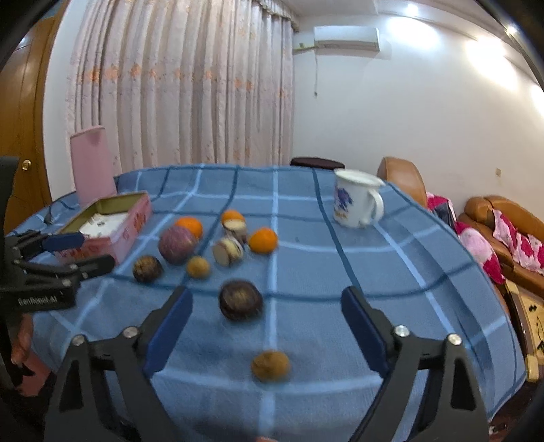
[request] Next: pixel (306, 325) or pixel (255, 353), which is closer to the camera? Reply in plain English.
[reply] Between pixel (306, 325) and pixel (255, 353), the one that comes first in depth is pixel (255, 353).
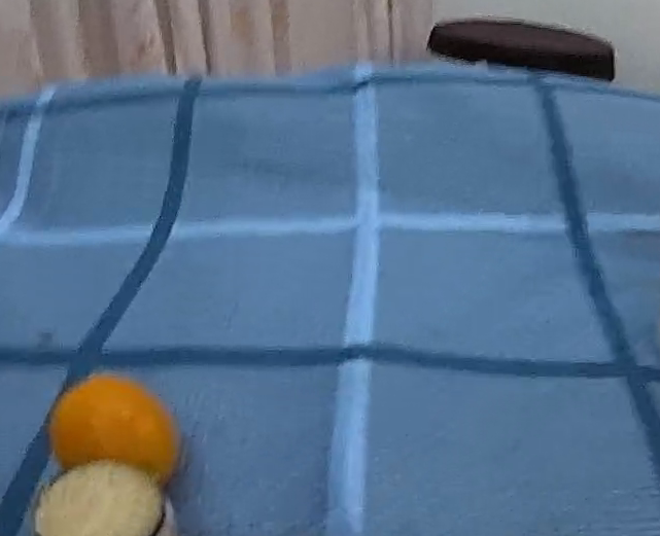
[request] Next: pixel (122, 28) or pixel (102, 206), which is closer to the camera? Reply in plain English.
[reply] Between pixel (122, 28) and pixel (102, 206), the one that comes first in depth is pixel (102, 206).
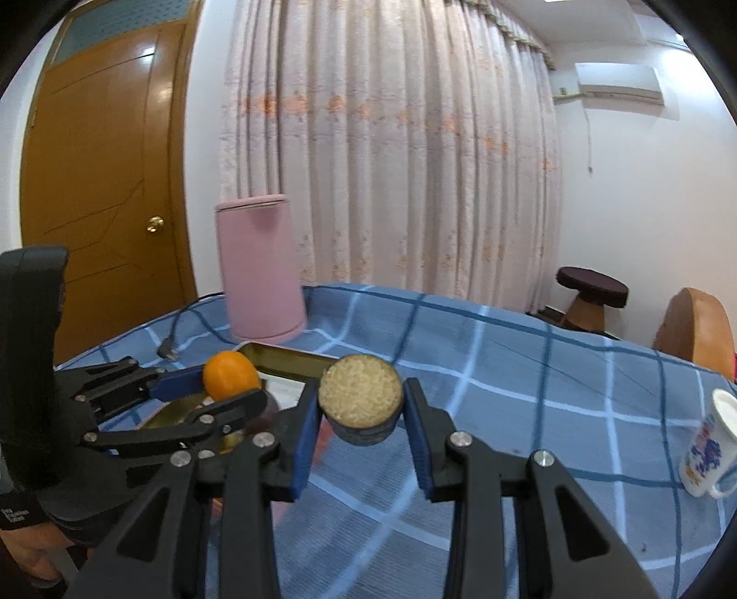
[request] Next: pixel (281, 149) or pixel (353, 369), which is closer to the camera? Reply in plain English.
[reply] Between pixel (281, 149) and pixel (353, 369), the one that comes first in depth is pixel (353, 369).
